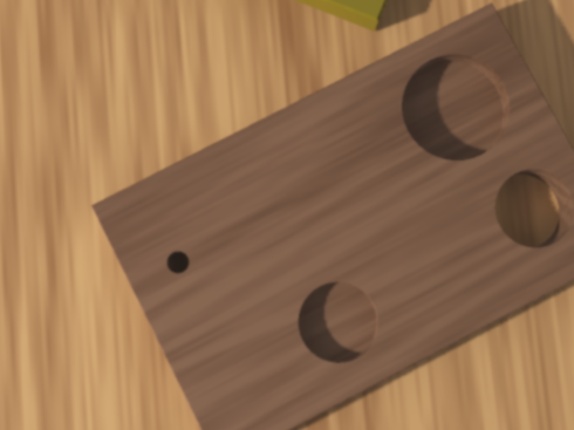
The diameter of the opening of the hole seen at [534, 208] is 0.029 meters.
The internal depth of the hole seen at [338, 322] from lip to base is 0.006 meters.
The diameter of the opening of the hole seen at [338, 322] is 0.029 meters.
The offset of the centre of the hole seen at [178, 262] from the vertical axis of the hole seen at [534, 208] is 0.132 meters.
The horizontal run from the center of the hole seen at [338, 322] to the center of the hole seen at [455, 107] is 0.091 meters.
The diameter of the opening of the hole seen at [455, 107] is 0.040 meters.
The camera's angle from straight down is 4 deg.
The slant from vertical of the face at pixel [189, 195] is 90 deg.
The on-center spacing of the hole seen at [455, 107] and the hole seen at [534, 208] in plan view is 0.047 meters.
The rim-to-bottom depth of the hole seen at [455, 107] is 0.010 meters.
